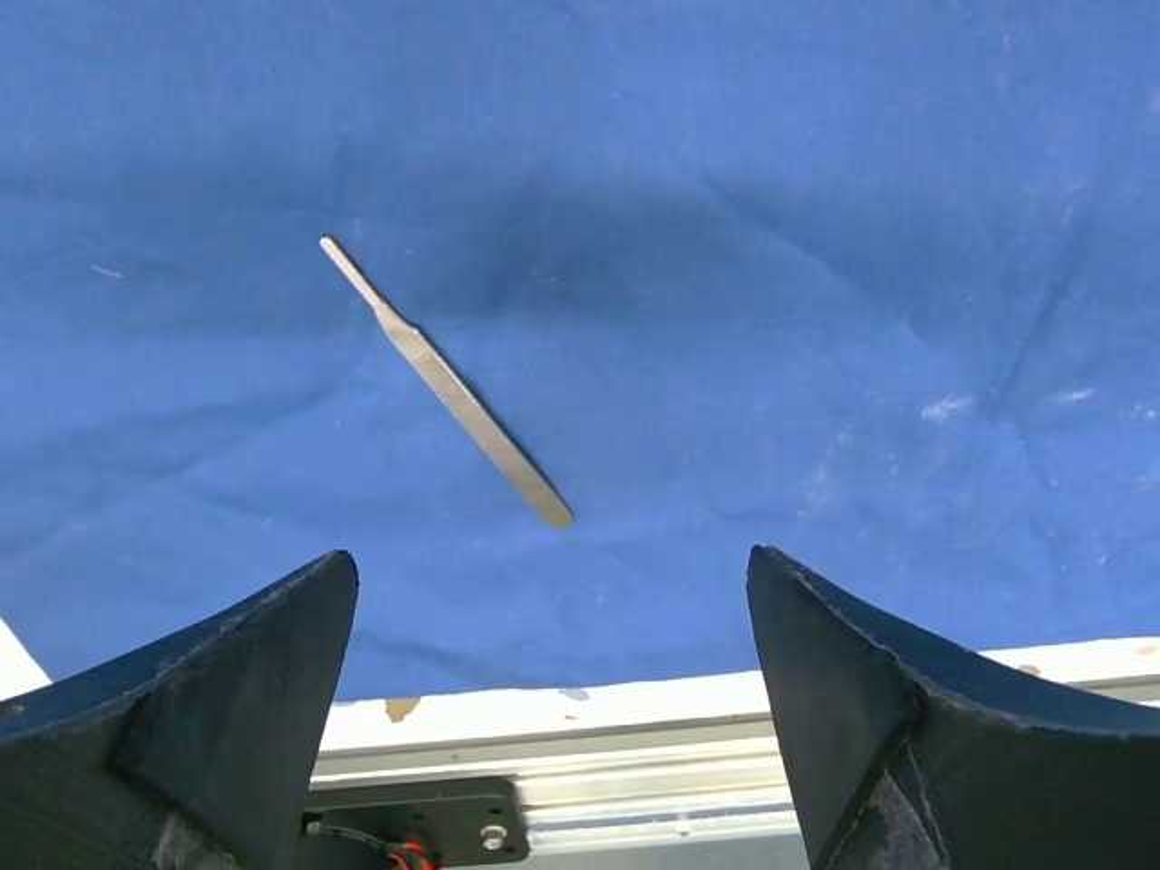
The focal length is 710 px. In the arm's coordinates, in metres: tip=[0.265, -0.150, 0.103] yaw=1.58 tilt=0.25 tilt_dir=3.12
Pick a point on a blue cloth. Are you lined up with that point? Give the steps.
Blue cloth: at (794, 276)
Spot straight below the gripper: (560, 362)
Gap right in the image ~ 0.069 m
Gap up in the image ~ 0.028 m
Image right, in the arm's axes = (cos(yaw), sin(yaw)) = (cos(1.58), sin(1.58)) = (-0.009, 1.000)
Image up, in the arm's axes = (-sin(yaw), cos(yaw)) = (-1.000, -0.009)
Move = gap right * image right + gap up * image up = 0.069 * (-0.009, 1.000) + 0.028 * (-1.000, -0.009) = (-0.029, 0.069) m
New position = tip + move = (0.265, -0.150) + (-0.029, 0.069) = (0.236, -0.081) m
Length of the move = sqrt((-0.029)**2 + 0.069**2) = 0.075 m
Lined up (within 0.02 m)? 0.075 >= 0.02, so no
